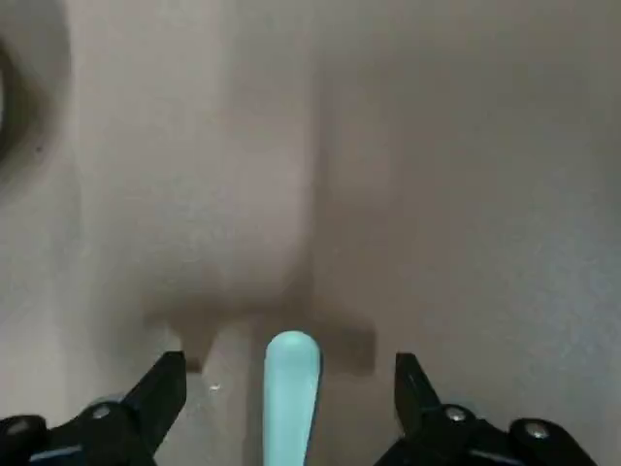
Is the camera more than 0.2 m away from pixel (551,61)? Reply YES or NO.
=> NO
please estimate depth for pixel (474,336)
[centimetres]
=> about 15.4 cm
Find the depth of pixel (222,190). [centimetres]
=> about 14.4 cm
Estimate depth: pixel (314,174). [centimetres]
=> about 14.4 cm
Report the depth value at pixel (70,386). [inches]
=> about 6.1 in
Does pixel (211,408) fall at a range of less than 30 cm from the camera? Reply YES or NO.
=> YES
